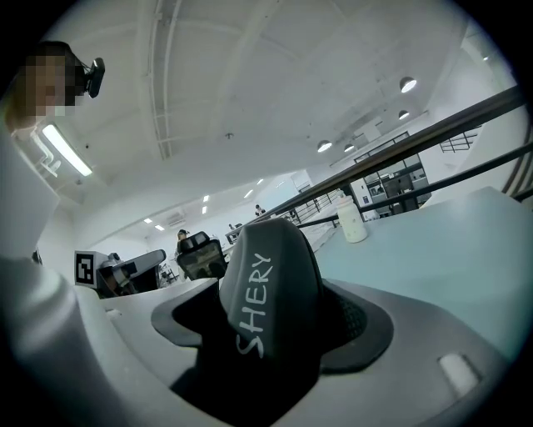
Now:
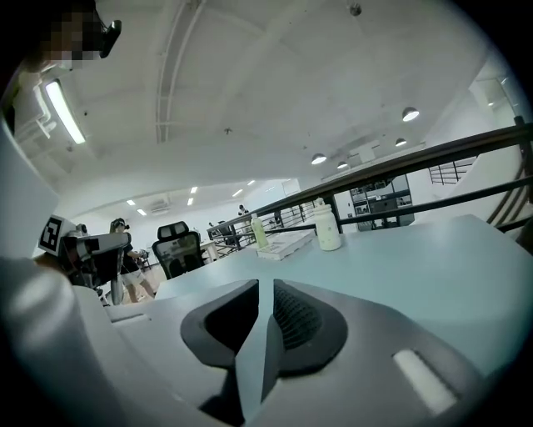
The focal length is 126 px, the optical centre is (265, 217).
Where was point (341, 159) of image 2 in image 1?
[347, 142]
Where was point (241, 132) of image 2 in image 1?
[242, 133]
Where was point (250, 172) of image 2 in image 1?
[257, 171]
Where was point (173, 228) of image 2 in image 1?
[194, 239]
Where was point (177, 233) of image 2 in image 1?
[199, 243]
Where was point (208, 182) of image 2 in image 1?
[218, 189]
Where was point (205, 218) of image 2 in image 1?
[223, 223]
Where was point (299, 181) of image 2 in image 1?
[308, 171]
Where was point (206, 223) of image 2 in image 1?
[223, 228]
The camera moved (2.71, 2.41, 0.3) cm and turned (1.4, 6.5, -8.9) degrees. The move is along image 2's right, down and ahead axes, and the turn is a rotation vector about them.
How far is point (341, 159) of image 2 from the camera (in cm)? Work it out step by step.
Match in image 1: (347, 142)
Lens distortion: too large to triangulate
Depth by eye ≈ 566.8 cm
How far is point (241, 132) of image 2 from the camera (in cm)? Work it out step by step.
Match in image 1: (242, 133)
Lens distortion: too large to triangulate
Depth by eye ≈ 329.6 cm
